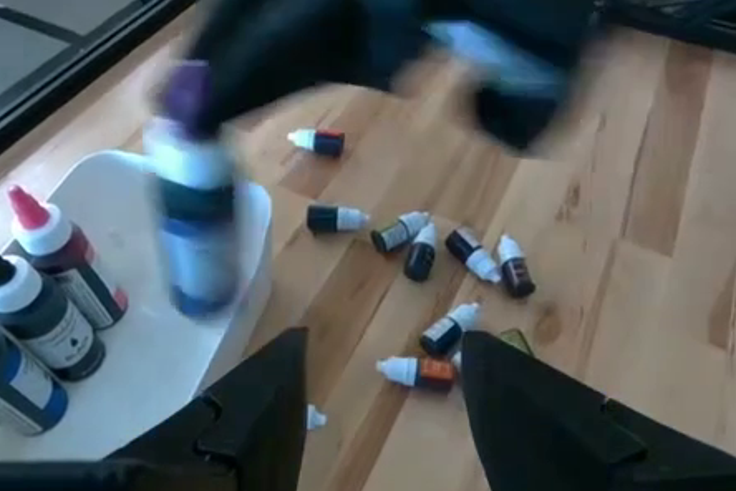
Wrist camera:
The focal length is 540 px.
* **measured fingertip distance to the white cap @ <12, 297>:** 245 mm.
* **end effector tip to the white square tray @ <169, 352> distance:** 279 mm.
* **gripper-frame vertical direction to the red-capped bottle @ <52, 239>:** Down.
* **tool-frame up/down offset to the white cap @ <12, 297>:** 55 mm down.
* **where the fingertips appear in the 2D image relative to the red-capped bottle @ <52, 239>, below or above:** Below.
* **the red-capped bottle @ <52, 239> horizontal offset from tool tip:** 175 mm left.
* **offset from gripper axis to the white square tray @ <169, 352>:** 128 mm left, 121 mm down.
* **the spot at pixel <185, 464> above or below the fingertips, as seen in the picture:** Below.
